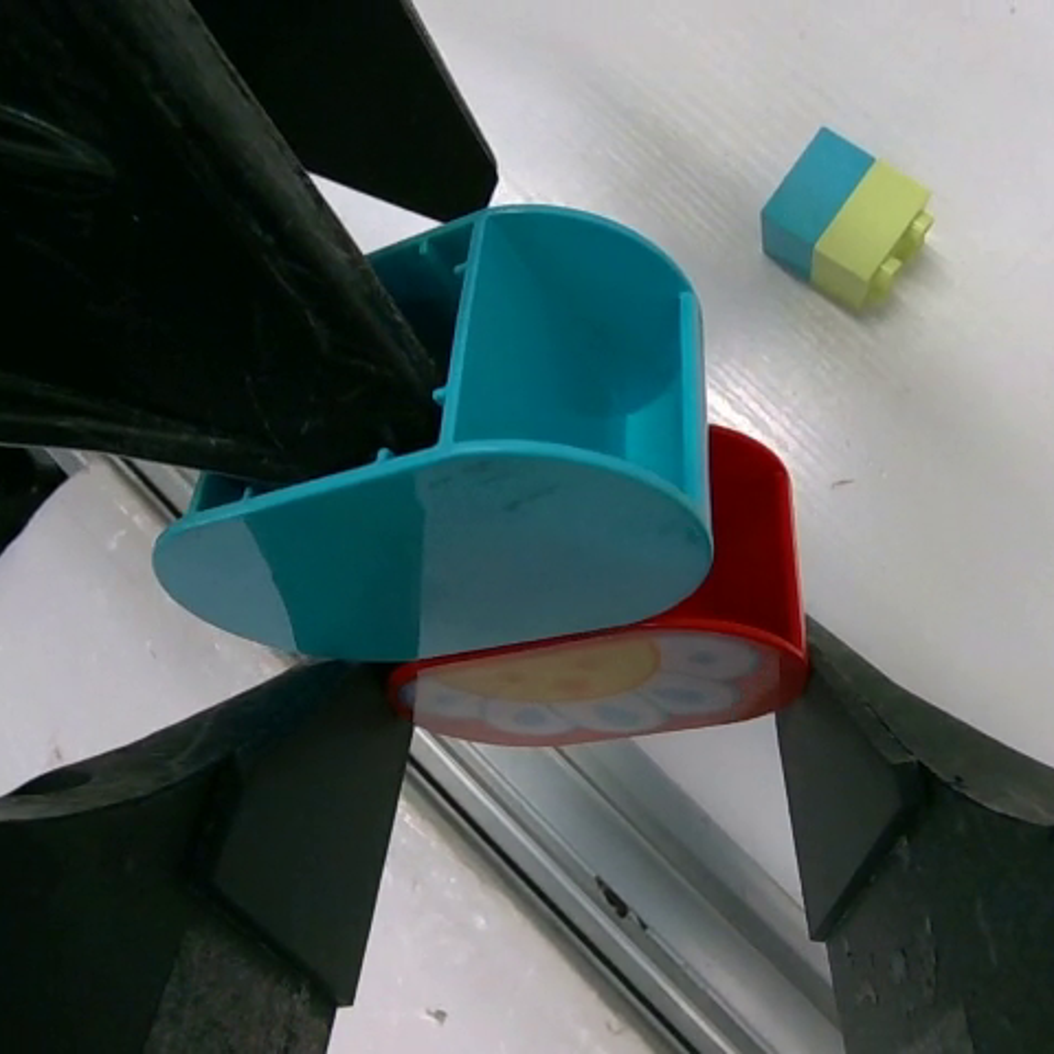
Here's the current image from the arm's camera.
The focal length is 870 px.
### From the camera's point of view, does the teal rounded lego at x=552, y=517 need to move closer or farther to get to the teal-and-lime brick at x=844, y=218?
Farther.

### From the camera's view, does the teal-and-lime brick at x=844, y=218 sit to the right or to the left of the teal rounded lego at x=552, y=517?
Right.

### Is the 5.4 centimeters finger gap wide enough to fit the teal-and-lime brick at x=844, y=218? (Y/N)
Y.

### To place the teal rounded lego at x=552, y=517 at the teal-and-lime brick at x=844, y=218, would a person move it down or up in the picture?
Up.

